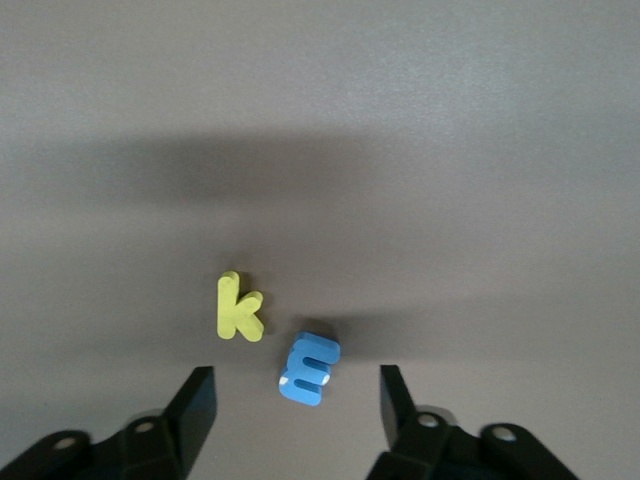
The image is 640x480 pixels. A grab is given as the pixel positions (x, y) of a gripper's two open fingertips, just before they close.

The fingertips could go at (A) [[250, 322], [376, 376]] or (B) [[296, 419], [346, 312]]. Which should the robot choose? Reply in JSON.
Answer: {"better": "B", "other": "blocked"}

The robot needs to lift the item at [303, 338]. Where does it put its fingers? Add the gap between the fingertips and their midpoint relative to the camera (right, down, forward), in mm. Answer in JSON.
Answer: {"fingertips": [[253, 375], [367, 355]], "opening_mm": 61, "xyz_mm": [-7, 64, 200]}

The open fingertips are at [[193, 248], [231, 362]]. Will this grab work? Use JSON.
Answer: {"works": false, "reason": "slips"}

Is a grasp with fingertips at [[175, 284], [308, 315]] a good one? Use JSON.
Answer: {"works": true}

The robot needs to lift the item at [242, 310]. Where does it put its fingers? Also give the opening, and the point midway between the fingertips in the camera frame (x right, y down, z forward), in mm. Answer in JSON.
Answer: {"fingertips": [[180, 309], [303, 299]], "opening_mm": 62, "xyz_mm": [-40, 31, 192]}

